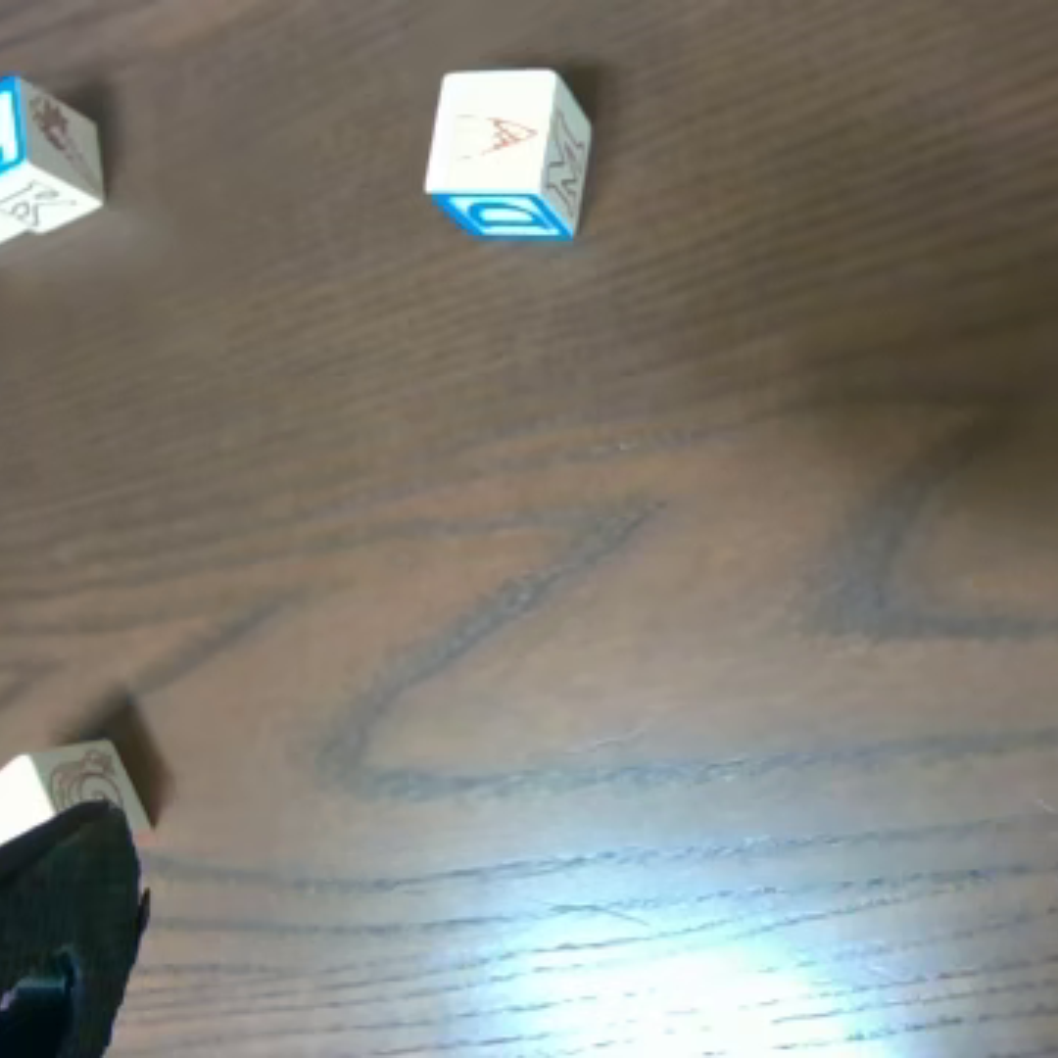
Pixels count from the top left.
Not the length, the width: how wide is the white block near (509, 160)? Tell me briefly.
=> Maybe 0.038m.
